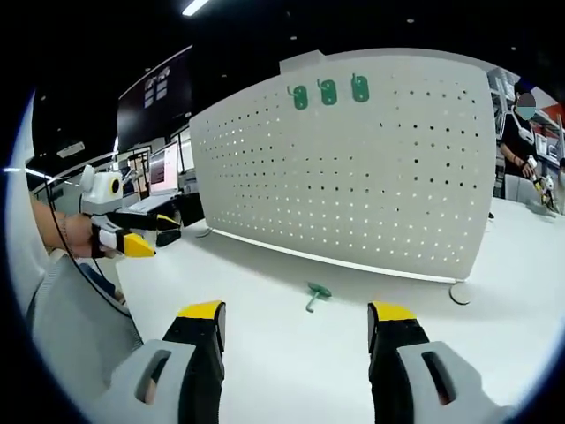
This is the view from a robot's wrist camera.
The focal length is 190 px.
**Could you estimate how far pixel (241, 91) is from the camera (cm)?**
The camera is 32.8 cm from pixel (241, 91).

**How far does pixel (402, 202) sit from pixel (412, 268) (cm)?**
Best guess: 12.4 cm.

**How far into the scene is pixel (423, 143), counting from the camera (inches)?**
Roughly 8.1 in.

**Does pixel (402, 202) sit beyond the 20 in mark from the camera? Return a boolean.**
false

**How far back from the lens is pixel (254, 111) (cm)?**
Roughly 33.1 cm.

